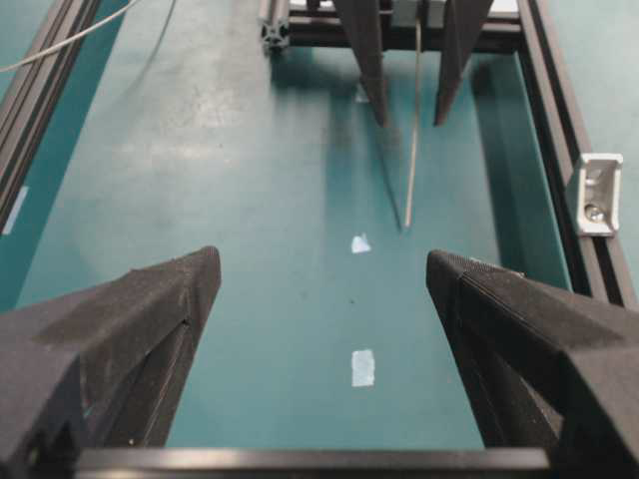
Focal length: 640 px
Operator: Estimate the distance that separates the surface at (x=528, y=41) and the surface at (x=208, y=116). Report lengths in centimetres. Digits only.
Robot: 20.5
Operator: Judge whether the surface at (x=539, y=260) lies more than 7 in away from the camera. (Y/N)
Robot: Y.
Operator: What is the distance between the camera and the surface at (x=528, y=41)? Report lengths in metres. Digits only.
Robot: 0.393
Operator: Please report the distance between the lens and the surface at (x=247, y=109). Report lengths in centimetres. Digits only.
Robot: 40.3
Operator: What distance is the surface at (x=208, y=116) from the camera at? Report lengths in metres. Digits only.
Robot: 0.399
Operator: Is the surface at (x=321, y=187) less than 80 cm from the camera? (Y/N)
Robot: Y.
